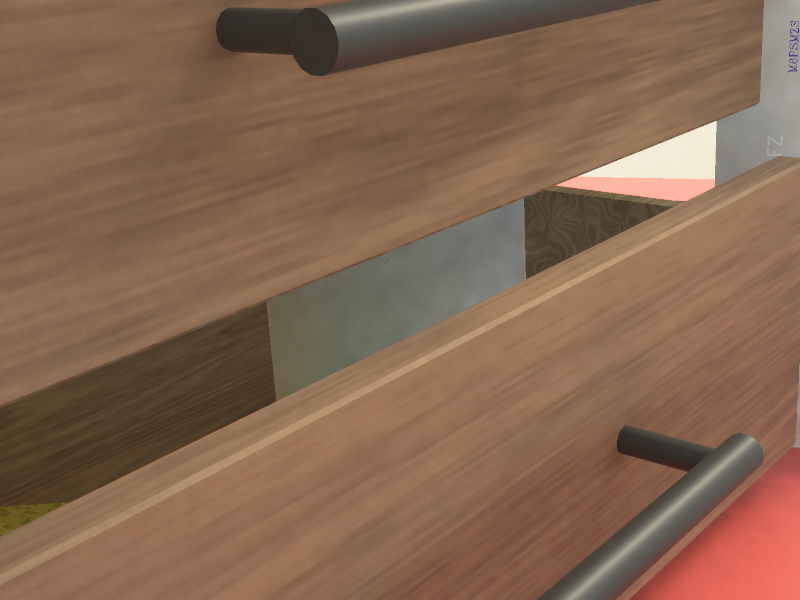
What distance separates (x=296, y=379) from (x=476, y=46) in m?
0.150

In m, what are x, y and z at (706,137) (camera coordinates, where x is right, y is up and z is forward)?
(0.853, 0.452, 3.307)

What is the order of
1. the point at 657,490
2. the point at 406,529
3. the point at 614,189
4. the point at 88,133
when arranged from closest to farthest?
1. the point at 88,133
2. the point at 406,529
3. the point at 657,490
4. the point at 614,189

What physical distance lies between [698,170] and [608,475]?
314.1 centimetres

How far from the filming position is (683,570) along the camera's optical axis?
15.13 inches

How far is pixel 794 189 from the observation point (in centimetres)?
38.8

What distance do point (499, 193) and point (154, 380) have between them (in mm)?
226

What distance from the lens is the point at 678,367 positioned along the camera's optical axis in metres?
0.343

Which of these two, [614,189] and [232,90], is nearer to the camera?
[232,90]

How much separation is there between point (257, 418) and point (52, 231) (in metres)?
0.054

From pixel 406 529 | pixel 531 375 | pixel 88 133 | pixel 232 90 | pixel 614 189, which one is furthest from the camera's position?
pixel 614 189

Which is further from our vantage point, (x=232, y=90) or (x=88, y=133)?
(x=232, y=90)

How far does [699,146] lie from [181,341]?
3.012m

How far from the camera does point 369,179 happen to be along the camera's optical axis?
25.3 centimetres

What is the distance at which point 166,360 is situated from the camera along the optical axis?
1.559 ft

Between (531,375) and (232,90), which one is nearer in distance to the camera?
(232,90)

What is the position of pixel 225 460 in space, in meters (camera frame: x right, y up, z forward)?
(-0.031, -0.028, 0.208)

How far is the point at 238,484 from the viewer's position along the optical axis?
0.692ft

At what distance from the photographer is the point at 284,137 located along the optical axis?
0.231 m

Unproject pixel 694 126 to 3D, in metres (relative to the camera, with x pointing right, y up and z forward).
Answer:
(0.091, 0.054, 0.366)

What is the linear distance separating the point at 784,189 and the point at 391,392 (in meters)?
0.196

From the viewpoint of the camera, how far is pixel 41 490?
0.427 m

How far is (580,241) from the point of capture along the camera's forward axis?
452 mm
